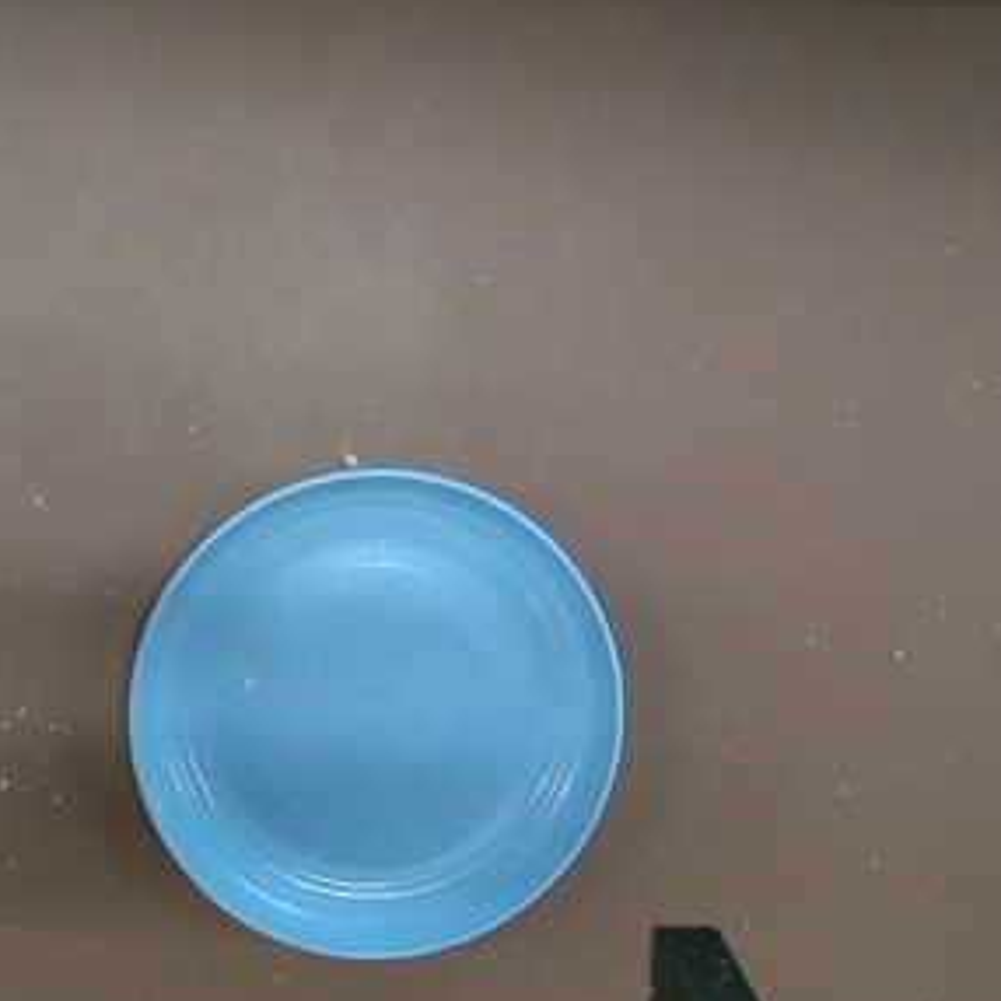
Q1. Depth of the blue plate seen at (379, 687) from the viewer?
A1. ~56.2 cm

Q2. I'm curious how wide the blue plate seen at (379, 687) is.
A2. ~19.8 cm

